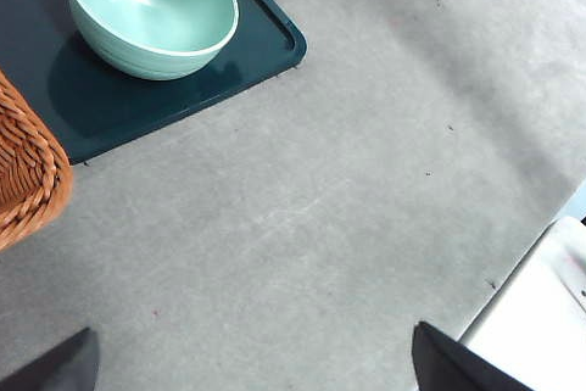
up/down move to align with the teal bowl seen at [155, 24] (tool frame): up 53mm
the teal bowl seen at [155, 24] approach depth from the gripper tips: 360mm
horizontal and vertical end effector correction for the dark tray seen at [95, 109]: left 113mm; up 1mm
required lateral move for the teal bowl seen at [155, 24]: left
fingers to the dark tray seen at [95, 109] forward along the tool axis: 278mm
